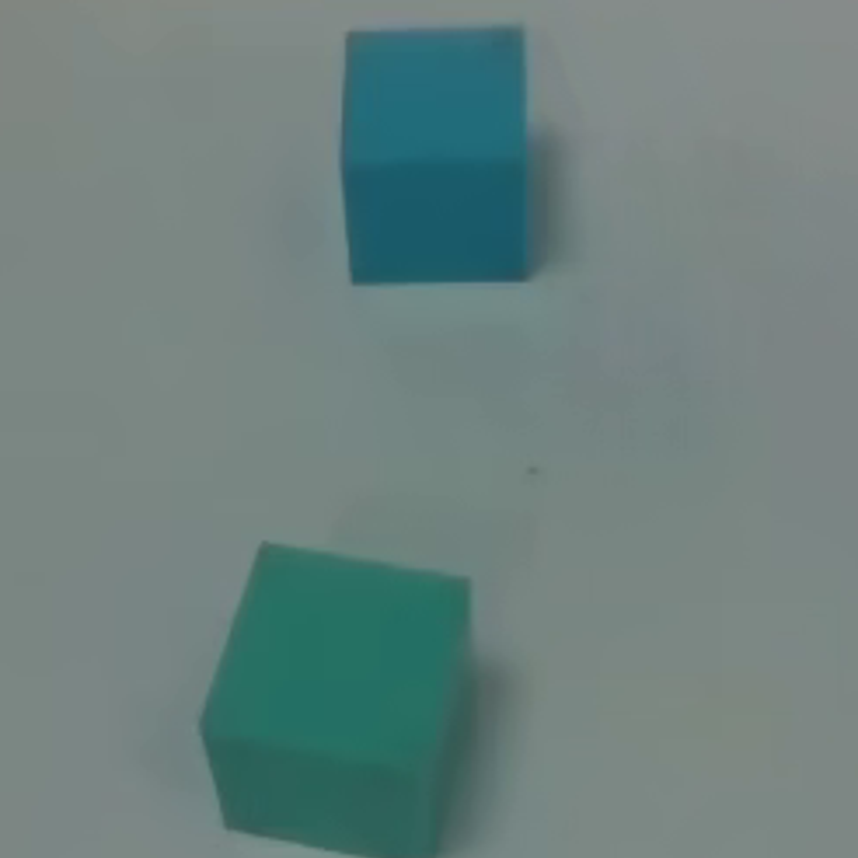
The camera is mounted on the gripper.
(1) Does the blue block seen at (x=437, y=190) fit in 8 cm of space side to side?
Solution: Yes
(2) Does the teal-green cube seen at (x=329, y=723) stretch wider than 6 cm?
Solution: No
